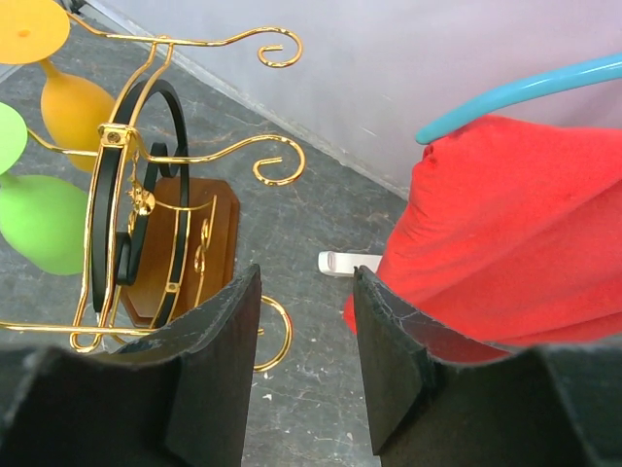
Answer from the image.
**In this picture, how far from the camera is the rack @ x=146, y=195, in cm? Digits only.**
32.3

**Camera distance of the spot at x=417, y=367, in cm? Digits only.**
6.1

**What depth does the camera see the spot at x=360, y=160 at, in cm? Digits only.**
58.5

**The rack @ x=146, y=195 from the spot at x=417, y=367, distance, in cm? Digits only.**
31.0

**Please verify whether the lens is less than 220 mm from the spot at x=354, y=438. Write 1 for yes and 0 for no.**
0

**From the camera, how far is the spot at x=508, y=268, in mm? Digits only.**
295

